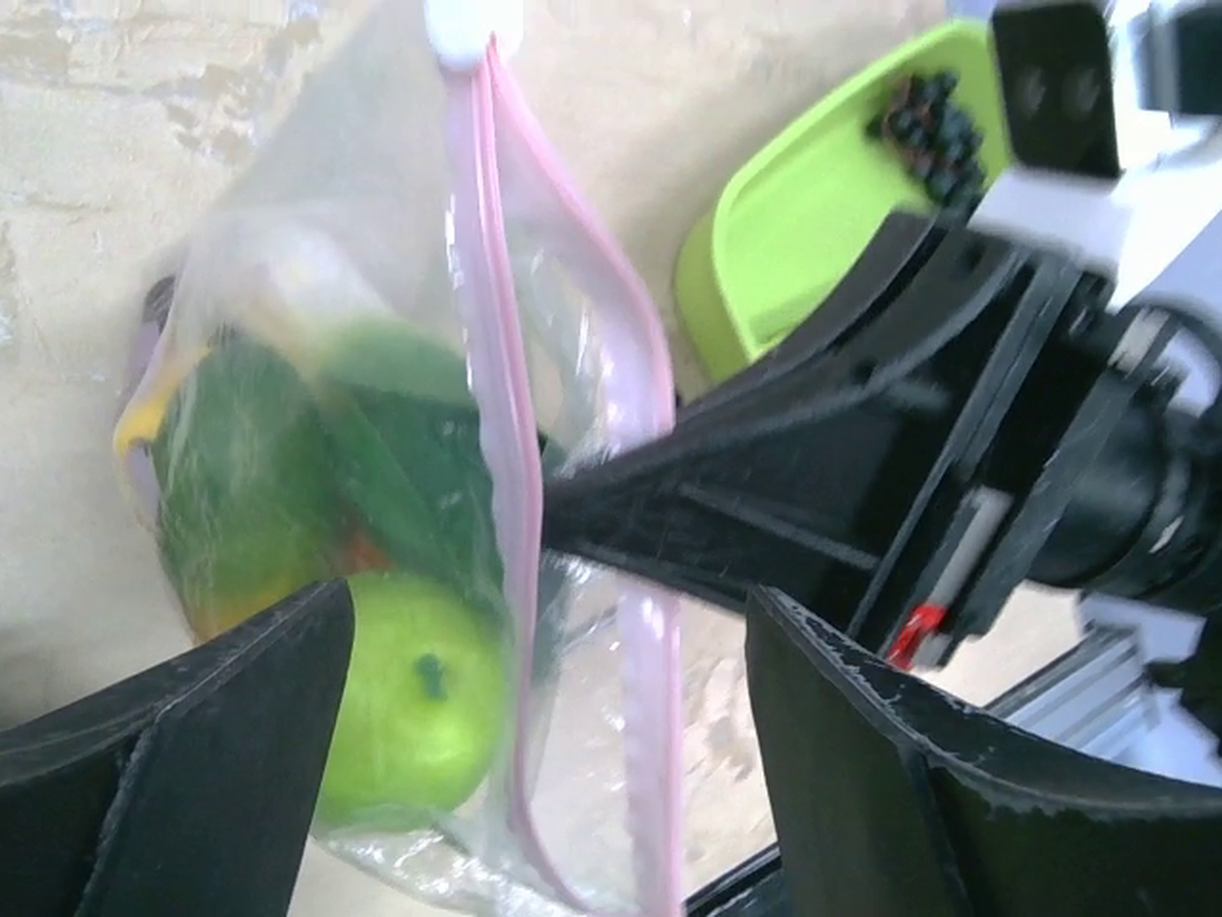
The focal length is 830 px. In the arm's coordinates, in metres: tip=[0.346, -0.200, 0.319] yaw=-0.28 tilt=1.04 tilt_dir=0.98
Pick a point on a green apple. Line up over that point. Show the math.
Green apple: at (422, 717)
Where the gripper would land: (427, 588)
Offset right in the image ≈ 0.001 m
Offset up in the image ≈ -0.033 m
Image right, in the arm's axes = (cos(yaw), sin(yaw)) = (cos(-0.28), sin(-0.28)) = (0.961, -0.276)
Image up, in the arm's axes = (-sin(yaw), cos(yaw)) = (0.276, 0.961)
Move = offset right · image right + offset up · image up = 0.001 · (0.961, -0.276) + (-0.033) · (0.276, 0.961) = (-0.008, -0.032) m
Goal = tip + move = (0.346, -0.200) + (-0.008, -0.032) = (0.338, -0.232) m
Distance to move = √((-0.008)² + (-0.032)²) = 0.033 m
Lined up before moving (within 0.02 m)? 0.033 ≥ 0.02, so no
